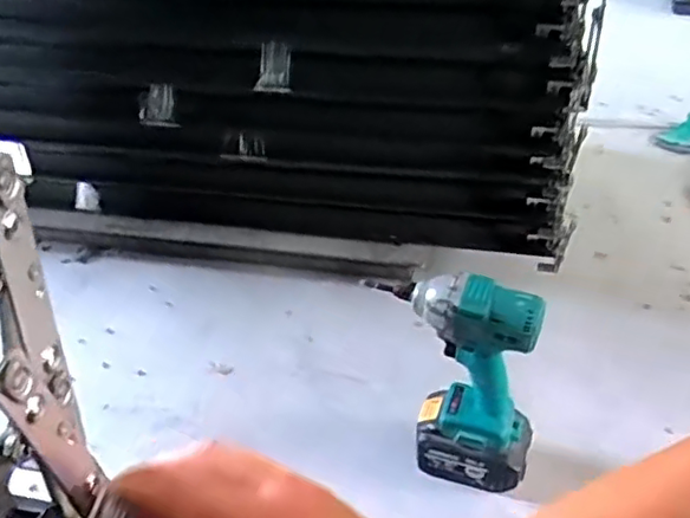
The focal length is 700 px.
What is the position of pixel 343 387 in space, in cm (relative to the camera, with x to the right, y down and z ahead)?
(-0.2, 17.4, 94.5)

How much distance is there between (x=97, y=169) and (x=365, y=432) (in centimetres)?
64.2

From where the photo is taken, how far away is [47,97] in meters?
1.04

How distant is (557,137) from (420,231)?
0.872ft

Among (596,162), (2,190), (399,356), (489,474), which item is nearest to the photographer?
(2,190)

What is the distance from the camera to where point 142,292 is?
1.13 m

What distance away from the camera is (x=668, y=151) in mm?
1345

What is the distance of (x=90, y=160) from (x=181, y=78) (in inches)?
10.92

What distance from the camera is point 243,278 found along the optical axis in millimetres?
1115

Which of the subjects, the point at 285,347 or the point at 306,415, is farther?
the point at 285,347

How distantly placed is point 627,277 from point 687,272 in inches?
3.61

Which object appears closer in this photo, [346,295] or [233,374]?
[233,374]

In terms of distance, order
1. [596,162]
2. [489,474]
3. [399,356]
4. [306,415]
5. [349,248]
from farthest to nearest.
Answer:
[596,162] → [349,248] → [399,356] → [306,415] → [489,474]

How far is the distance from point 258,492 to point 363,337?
0.73m

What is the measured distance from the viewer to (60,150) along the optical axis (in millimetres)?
1137

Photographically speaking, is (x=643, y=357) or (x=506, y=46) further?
(x=643, y=357)

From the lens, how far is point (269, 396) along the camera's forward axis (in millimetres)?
931

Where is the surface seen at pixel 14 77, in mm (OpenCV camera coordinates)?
(-481, -264, 1016)

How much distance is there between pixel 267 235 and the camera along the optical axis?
1100mm

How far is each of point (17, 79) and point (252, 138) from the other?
351 millimetres

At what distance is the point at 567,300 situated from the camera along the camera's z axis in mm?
1022

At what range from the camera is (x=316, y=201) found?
109.7 centimetres

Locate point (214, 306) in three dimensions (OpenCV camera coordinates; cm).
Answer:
(-19.9, 7.3, 106.4)
